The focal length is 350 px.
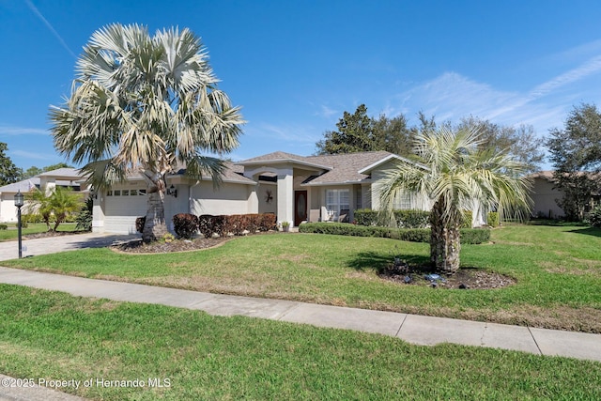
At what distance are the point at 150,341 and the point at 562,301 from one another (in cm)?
654

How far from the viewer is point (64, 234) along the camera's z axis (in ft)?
67.7

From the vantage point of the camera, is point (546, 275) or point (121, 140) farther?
point (121, 140)

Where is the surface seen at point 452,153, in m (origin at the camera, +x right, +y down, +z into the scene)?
(3.22, -1.00, 7.35)

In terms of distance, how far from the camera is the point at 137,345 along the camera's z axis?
4.38 m

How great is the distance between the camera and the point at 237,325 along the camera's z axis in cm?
503

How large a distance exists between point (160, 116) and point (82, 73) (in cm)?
355

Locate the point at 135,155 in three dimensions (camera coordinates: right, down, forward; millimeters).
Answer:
(-5571, -1524, 11695)

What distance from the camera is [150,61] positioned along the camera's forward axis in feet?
41.1

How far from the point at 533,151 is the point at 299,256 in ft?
108

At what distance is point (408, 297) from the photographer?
625 centimetres

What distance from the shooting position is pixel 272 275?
27.4ft

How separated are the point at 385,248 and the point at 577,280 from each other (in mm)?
5728

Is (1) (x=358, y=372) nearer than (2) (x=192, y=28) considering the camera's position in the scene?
Yes

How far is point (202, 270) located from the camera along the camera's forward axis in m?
9.09

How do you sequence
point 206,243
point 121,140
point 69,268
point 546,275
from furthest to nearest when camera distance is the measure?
point 206,243 → point 121,140 → point 69,268 → point 546,275

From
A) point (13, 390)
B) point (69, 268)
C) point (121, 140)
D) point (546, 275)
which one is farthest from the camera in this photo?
point (121, 140)

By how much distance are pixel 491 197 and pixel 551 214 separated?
99.1 feet

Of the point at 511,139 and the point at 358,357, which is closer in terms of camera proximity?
the point at 358,357

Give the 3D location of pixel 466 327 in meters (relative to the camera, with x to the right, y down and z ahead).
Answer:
(2.36, 1.80, 4.92)

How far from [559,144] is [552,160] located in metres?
1.34

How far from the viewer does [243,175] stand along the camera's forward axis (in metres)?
21.1

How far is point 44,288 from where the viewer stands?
7562mm
